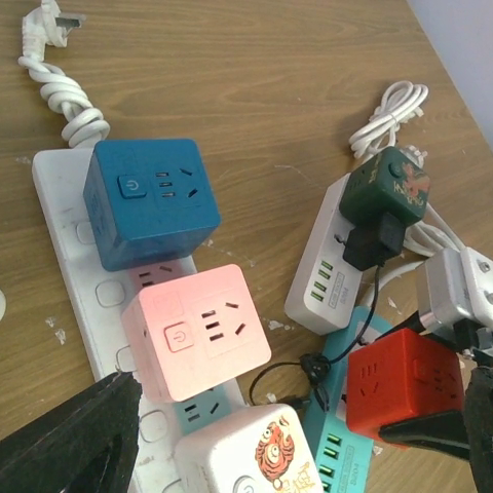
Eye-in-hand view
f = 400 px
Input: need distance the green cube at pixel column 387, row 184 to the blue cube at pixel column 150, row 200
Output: 19.5 cm or so.
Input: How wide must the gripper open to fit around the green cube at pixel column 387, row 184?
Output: Just about 7.3 cm.
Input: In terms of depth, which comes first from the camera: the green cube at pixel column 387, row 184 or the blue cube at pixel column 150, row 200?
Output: That would be the blue cube.
